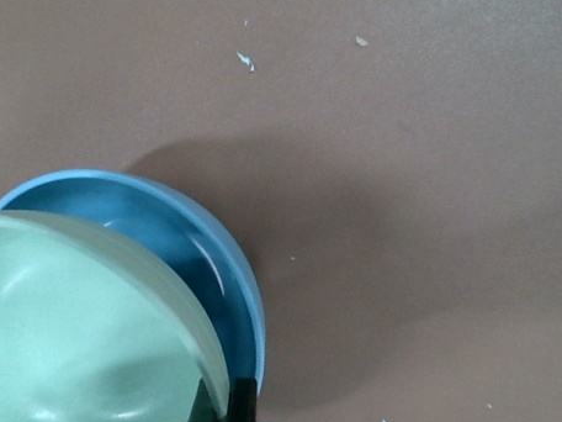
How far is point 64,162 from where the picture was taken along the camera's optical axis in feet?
0.779

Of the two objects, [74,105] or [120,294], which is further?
[74,105]

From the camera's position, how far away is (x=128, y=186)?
21.2 cm

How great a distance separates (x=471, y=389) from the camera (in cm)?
21.7

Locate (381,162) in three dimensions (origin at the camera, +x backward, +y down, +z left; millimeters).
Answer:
(-206, -21, -42)

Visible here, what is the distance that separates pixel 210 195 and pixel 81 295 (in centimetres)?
7.2

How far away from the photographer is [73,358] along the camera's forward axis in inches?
7.98

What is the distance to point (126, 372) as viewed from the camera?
204mm

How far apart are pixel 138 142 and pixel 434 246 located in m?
0.143

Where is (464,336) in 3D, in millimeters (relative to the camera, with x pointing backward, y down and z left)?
(-213, 56, -81)

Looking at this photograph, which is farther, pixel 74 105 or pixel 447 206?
pixel 74 105

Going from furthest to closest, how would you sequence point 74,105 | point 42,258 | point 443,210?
point 74,105 → point 443,210 → point 42,258

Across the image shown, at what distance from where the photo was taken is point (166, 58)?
0.705ft

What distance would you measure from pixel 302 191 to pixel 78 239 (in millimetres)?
103

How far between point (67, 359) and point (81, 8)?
160mm

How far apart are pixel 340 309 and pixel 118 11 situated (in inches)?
6.67

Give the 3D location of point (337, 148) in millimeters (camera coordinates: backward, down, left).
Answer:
(-208, -27, -24)

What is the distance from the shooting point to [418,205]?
0.676 ft

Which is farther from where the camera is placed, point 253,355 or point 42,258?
point 253,355

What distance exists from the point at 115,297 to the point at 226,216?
0.062 meters

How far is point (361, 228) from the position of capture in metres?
0.213

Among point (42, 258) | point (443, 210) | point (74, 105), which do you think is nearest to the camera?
point (42, 258)

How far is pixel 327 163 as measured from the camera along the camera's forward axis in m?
0.210
